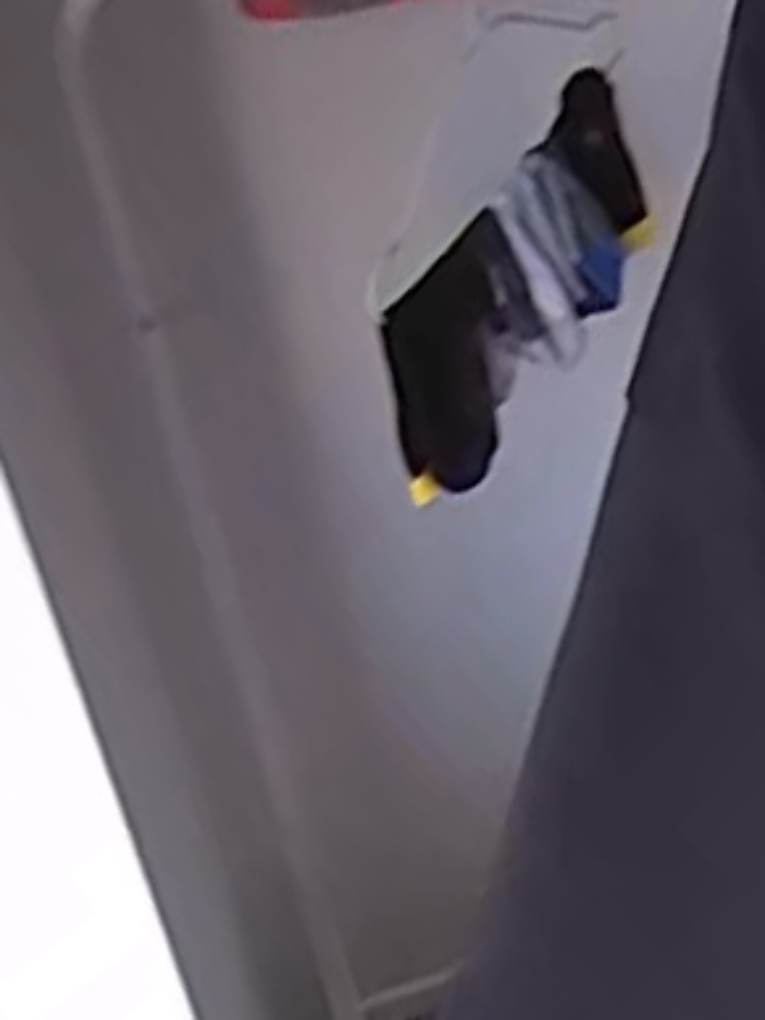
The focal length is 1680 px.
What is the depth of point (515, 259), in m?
1.161
